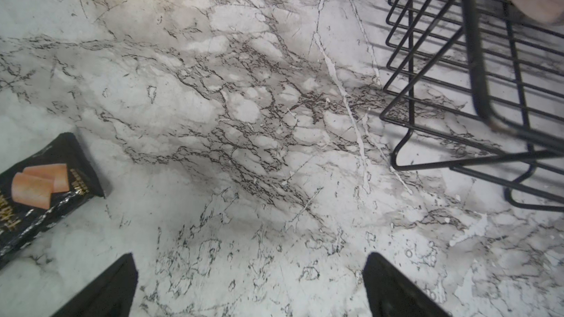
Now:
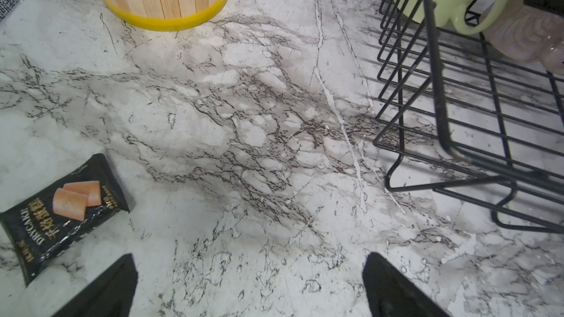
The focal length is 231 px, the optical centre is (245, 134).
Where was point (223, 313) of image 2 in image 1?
[212, 305]
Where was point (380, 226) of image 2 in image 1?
[385, 208]
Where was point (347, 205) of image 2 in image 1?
[349, 185]
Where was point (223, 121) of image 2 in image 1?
[211, 94]
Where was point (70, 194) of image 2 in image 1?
[31, 179]
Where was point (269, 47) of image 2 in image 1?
[263, 9]
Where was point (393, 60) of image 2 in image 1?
[404, 23]
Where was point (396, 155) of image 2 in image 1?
[404, 130]
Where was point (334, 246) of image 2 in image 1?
[334, 230]
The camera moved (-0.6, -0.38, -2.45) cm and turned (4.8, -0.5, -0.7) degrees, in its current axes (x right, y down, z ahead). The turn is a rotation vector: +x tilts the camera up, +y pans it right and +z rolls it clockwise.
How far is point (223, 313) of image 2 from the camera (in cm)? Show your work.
Same point in image 1: (212, 305)
Lens distortion: small, but non-square pixels can throw off triangulation
Depth ≈ 17.1 cm
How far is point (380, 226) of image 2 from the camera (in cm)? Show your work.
Same point in image 1: (385, 208)
Lens distortion: small, but non-square pixels can throw off triangulation
Depth ≈ 20.8 cm
